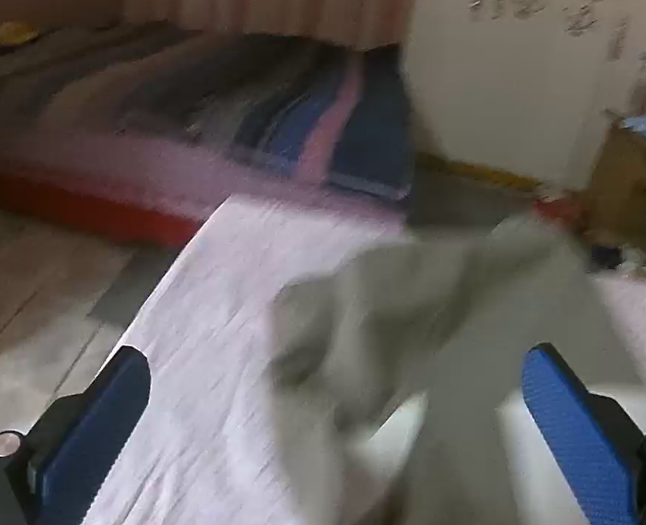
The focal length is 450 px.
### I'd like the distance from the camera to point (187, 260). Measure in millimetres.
438 mm

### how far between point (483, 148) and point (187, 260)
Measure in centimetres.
250.7 cm

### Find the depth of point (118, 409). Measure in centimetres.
9.2 cm

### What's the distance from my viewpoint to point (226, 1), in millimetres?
2824 mm

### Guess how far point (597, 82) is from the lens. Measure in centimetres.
221.9 cm

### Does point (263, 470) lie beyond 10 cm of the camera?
yes

